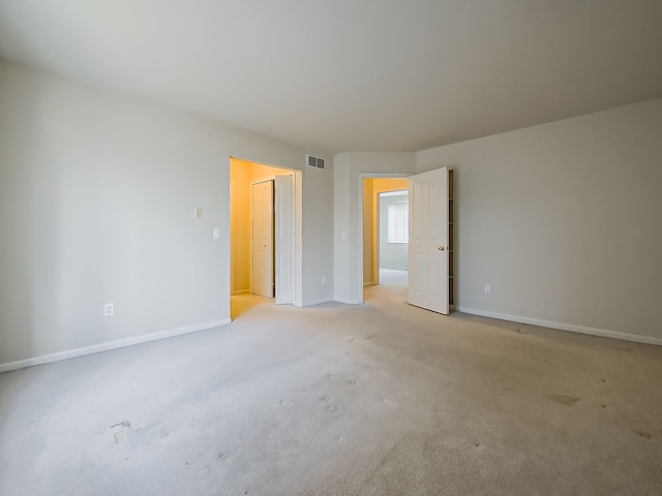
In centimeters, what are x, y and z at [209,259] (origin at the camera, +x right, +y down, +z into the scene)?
(-145, 14, 353)

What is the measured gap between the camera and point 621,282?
3.15 metres

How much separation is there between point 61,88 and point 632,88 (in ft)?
16.9

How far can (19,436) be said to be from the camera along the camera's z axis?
1.57m

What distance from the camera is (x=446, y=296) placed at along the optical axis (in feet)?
13.4

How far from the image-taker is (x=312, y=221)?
4.70 metres

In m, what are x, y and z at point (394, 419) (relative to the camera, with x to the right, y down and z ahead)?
(0.37, 1.00, 1.73)

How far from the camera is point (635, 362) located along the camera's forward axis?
8.35ft

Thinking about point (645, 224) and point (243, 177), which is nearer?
point (645, 224)

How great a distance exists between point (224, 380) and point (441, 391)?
1563mm

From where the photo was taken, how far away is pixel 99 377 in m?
2.25

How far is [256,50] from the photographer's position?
219 cm

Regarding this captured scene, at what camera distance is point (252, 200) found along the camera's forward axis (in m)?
5.57

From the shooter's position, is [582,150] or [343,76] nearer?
[343,76]

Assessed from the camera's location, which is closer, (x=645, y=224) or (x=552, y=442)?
(x=552, y=442)

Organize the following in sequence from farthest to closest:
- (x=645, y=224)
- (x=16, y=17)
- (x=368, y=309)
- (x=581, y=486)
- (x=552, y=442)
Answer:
(x=368, y=309), (x=645, y=224), (x=16, y=17), (x=552, y=442), (x=581, y=486)

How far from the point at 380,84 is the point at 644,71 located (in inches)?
86.3

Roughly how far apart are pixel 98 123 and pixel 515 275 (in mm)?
4929

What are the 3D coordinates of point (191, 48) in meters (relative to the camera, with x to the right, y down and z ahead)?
(-1.02, -1.47, 2.16)

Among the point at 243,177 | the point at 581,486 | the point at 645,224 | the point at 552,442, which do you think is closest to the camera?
the point at 581,486

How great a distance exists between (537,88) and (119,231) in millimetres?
4174

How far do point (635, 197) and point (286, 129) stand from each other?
3936mm

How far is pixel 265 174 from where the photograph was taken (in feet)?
17.3
